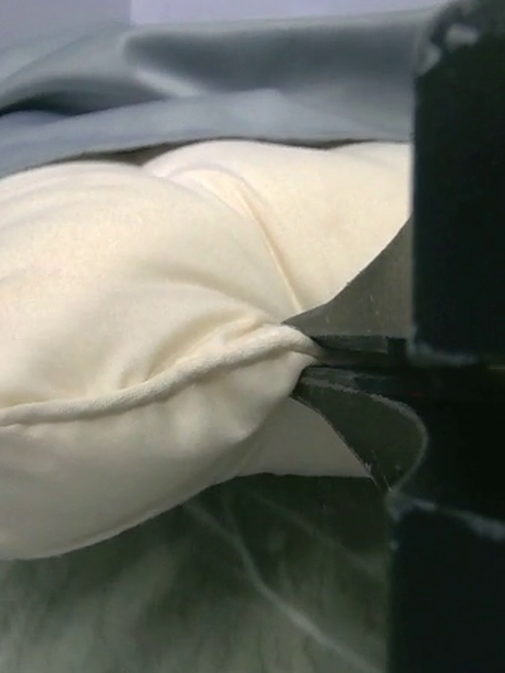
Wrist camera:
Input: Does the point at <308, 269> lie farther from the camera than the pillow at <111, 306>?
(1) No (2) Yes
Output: 2
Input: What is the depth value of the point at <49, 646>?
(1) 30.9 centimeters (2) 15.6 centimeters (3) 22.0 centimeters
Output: 2
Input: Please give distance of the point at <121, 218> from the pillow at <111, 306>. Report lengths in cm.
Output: 2.9 centimeters
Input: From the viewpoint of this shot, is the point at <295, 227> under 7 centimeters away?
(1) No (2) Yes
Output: 1
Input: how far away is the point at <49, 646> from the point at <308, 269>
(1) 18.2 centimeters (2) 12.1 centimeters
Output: 2
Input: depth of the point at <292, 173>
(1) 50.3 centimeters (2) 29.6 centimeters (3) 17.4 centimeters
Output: 3
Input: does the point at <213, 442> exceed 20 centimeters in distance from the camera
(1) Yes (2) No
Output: 2
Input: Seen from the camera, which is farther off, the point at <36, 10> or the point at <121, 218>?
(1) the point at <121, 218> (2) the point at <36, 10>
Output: 2
